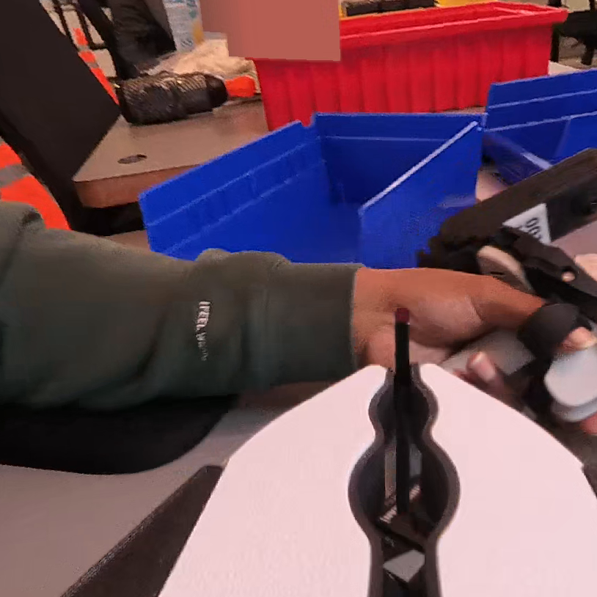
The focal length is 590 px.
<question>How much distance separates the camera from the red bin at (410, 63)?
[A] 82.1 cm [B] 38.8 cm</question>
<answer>[A] 82.1 cm</answer>
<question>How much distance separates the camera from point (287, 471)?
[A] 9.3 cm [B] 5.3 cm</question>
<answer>[A] 9.3 cm</answer>
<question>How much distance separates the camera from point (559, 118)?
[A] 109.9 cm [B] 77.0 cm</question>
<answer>[B] 77.0 cm</answer>
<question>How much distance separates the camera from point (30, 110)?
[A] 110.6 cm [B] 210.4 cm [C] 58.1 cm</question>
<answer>[A] 110.6 cm</answer>
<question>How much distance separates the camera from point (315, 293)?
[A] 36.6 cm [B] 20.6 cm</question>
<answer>[A] 36.6 cm</answer>
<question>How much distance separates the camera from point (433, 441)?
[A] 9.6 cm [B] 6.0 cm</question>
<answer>[A] 9.6 cm</answer>
